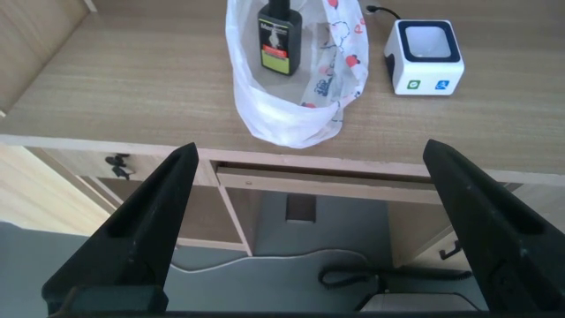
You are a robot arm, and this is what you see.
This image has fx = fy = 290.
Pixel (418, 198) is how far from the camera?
~50.5 centimetres

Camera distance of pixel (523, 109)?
~45.1 centimetres

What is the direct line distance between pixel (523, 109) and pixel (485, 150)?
~11.9 centimetres

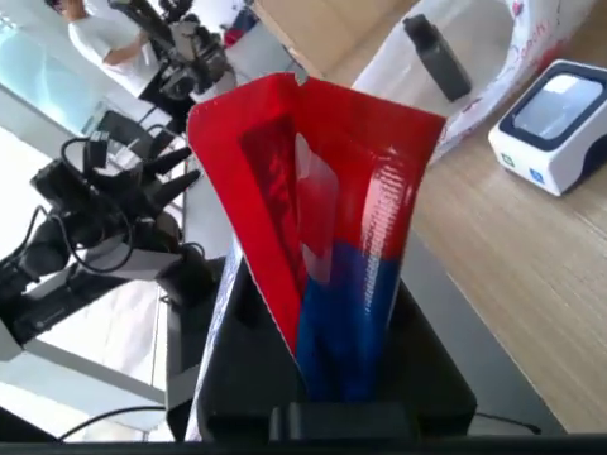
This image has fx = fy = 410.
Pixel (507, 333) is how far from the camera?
~41.0 centimetres

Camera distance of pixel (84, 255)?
~56.8 centimetres

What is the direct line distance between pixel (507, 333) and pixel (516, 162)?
~18.9 centimetres

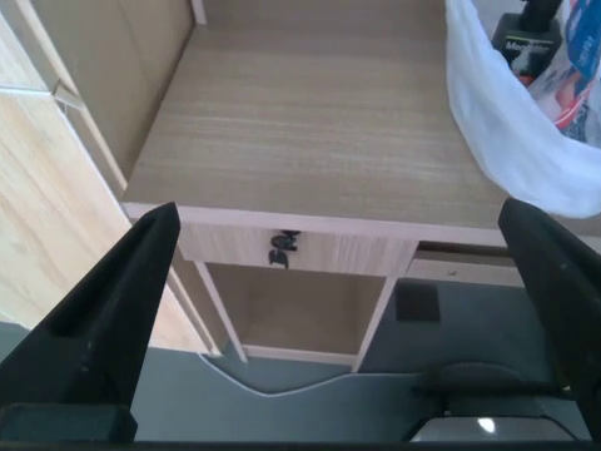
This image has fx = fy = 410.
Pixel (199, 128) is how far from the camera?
~47.8 centimetres

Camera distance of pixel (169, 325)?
~80.2 centimetres

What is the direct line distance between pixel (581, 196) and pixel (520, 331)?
~84.0 centimetres

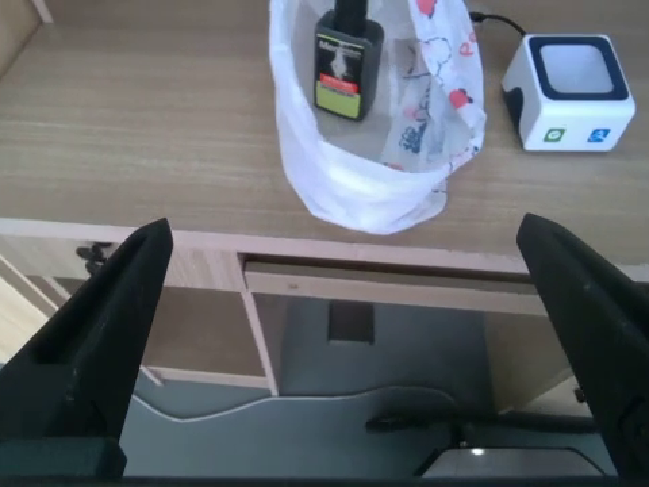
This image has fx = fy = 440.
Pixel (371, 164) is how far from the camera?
~33.3 centimetres

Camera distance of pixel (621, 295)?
~9.8 centimetres

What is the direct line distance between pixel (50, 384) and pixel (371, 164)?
~28.3 centimetres

